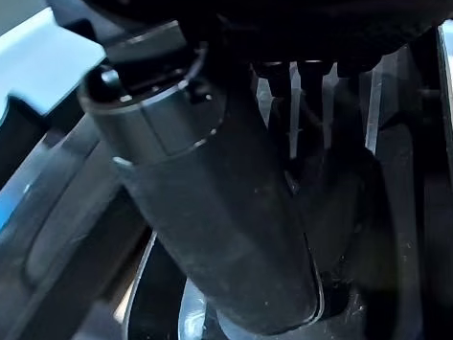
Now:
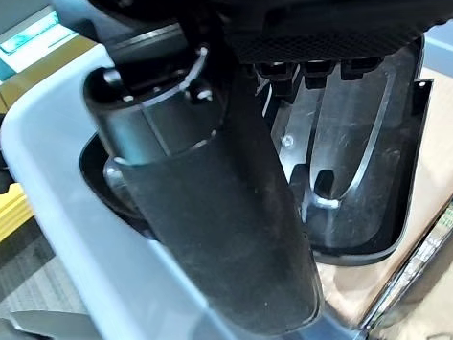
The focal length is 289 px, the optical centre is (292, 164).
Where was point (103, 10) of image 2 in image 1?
on the gripper
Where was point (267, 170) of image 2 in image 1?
on the gripper
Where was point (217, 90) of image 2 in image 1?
on the gripper
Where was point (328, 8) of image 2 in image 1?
on the gripper
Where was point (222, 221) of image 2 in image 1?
on the gripper
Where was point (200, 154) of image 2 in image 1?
on the gripper
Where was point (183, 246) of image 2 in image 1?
on the gripper
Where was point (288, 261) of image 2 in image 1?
on the gripper
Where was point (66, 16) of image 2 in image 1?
on the gripper
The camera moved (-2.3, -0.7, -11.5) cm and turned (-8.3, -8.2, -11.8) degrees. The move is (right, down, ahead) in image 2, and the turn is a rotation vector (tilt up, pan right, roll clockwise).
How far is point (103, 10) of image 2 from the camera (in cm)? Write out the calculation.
Same point in image 1: it moves with the camera, so can't triangulate
Estimated depth: about 5.3 cm
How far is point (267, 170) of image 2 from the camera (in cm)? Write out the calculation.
Same point in image 1: it moves with the camera, so can't triangulate
Estimated depth: about 7.1 cm
